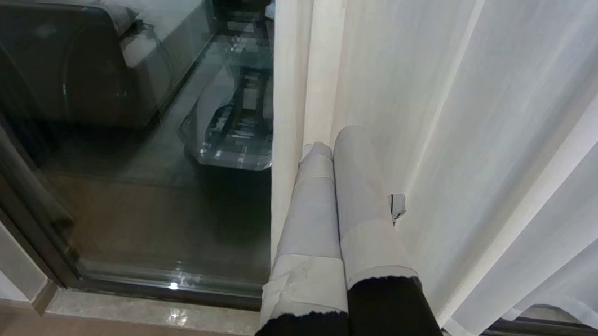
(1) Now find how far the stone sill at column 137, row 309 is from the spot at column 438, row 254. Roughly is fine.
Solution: ~99 cm
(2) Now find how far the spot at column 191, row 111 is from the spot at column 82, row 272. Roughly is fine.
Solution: ~81 cm
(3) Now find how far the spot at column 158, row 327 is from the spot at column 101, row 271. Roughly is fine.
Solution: ~27 cm
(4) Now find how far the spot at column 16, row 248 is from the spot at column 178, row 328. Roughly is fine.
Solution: ~53 cm
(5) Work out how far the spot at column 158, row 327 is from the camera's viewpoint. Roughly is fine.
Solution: ~116 cm
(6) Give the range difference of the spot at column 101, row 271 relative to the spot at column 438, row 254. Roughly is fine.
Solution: ~46 cm
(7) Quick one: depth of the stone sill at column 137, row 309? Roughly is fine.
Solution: ~120 cm
